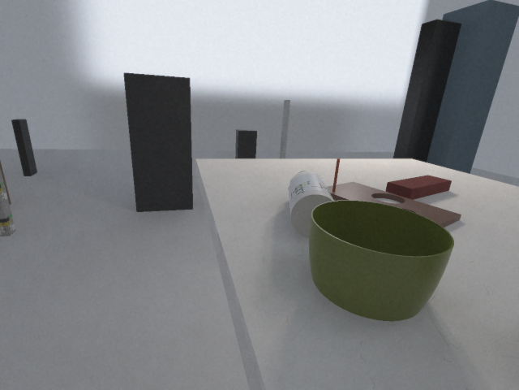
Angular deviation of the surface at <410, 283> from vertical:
4°
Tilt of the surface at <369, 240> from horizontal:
80°
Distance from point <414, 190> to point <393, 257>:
32.8 cm
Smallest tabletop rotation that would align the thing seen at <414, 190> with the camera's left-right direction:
33°
